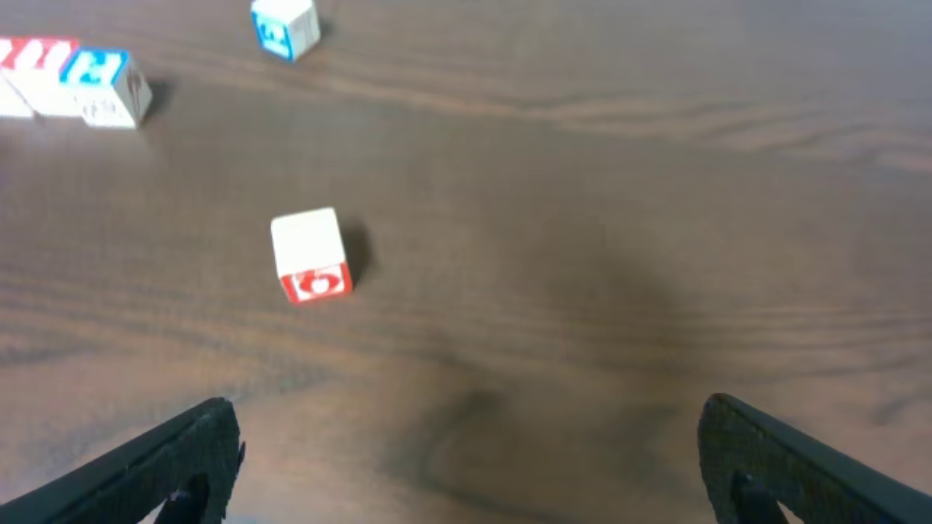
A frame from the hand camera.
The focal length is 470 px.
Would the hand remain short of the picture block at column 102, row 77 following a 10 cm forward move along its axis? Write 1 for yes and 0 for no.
1

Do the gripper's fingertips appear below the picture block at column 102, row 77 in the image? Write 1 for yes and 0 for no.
1

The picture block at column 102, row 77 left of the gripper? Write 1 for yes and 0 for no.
1

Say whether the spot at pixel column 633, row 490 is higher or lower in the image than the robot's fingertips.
lower

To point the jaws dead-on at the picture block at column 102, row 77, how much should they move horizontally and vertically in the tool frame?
left by 19.9 cm, then up by 5.6 cm

